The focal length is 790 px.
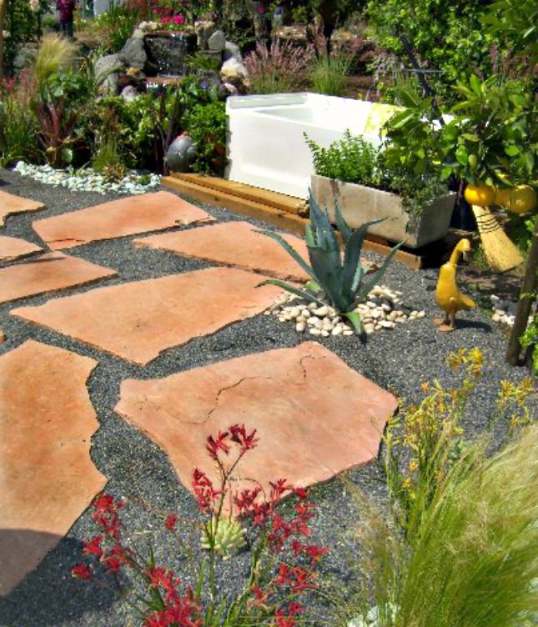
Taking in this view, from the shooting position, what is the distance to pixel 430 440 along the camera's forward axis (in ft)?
7.86

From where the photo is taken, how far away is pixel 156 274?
450 cm

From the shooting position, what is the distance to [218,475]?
2.62m

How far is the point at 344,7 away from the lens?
14938 mm

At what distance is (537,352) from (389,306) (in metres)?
1.02

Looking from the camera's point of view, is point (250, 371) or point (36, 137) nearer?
point (250, 371)

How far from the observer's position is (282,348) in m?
3.65

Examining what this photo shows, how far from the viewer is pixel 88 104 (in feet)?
21.9

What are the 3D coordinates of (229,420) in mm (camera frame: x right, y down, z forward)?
(-149, 408, 3006)

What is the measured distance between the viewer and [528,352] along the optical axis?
3.62m

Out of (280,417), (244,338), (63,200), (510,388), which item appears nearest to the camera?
(510,388)

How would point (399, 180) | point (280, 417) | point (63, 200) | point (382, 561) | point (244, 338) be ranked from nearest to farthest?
point (382, 561), point (280, 417), point (244, 338), point (399, 180), point (63, 200)

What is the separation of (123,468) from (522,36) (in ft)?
7.65

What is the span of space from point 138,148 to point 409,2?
2479 mm

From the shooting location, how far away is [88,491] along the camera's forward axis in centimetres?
260

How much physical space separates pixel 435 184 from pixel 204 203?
1.93 meters

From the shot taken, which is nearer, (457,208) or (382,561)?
(382,561)

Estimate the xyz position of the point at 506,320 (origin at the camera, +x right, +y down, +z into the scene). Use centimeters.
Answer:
(123, 4, 409)

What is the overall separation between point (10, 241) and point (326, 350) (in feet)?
7.67

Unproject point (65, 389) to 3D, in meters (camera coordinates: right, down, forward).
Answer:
(-0.83, 0.31, 3.21)

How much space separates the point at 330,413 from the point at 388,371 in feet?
1.70

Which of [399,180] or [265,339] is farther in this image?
[399,180]

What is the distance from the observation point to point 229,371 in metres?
3.39
